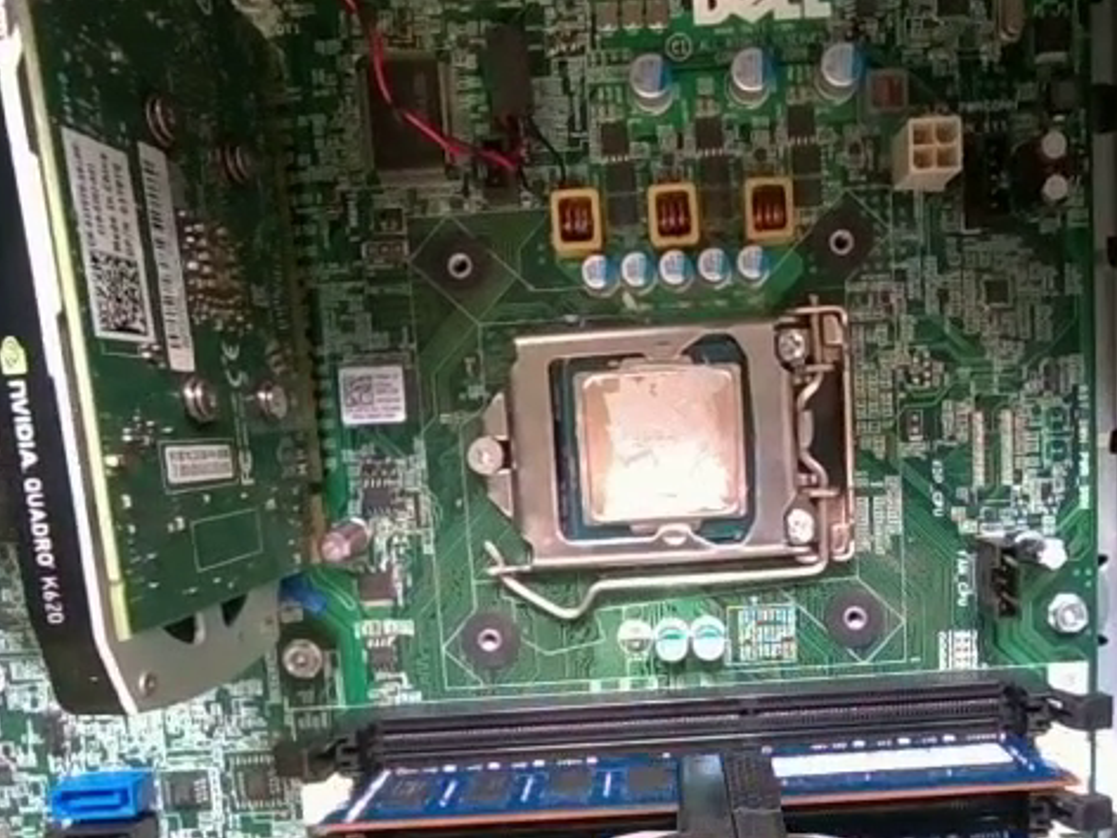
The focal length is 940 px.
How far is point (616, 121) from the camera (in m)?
0.180
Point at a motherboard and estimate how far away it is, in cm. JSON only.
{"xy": [583, 325], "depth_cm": 18.3}
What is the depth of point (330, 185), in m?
0.183
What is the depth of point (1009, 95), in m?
0.180
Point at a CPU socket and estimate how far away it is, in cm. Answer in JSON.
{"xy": [678, 453], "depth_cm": 18.4}
